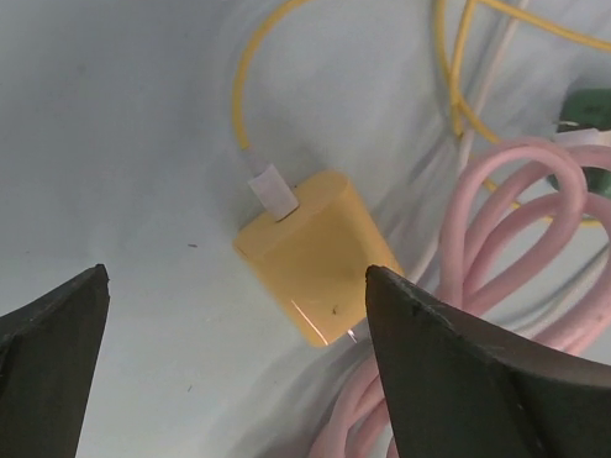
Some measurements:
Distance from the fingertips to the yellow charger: 2.5 cm.
